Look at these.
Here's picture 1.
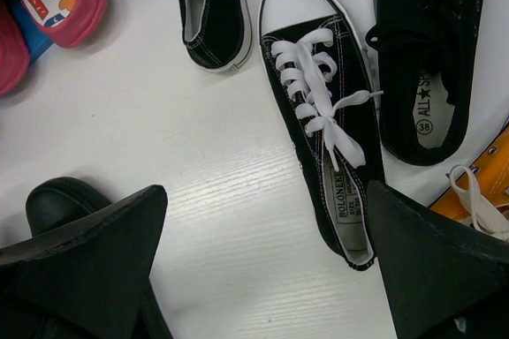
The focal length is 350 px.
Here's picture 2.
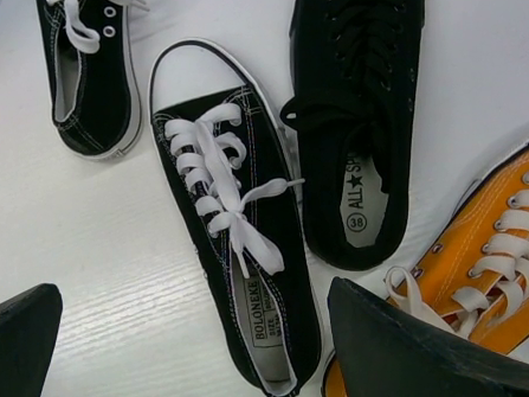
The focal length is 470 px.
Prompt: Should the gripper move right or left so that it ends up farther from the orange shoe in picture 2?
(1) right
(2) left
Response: (2)

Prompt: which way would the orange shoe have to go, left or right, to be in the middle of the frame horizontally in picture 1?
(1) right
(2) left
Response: (2)

